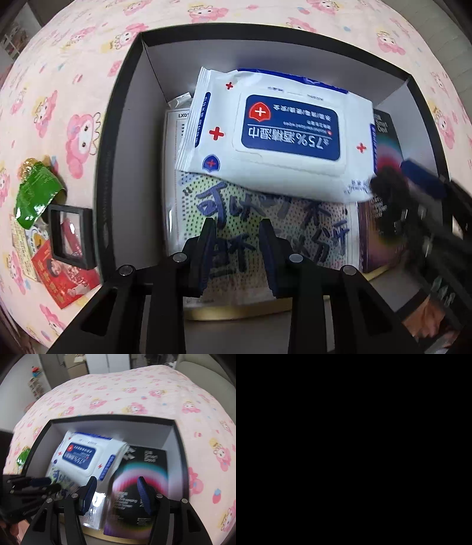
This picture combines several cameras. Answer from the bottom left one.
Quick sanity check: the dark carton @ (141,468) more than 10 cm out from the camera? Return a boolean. True
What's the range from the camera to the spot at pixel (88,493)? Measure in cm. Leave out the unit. 8.4
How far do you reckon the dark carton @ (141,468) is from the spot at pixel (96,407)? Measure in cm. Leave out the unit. 32.1
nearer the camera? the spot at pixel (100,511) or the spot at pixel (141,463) spot at pixel (100,511)
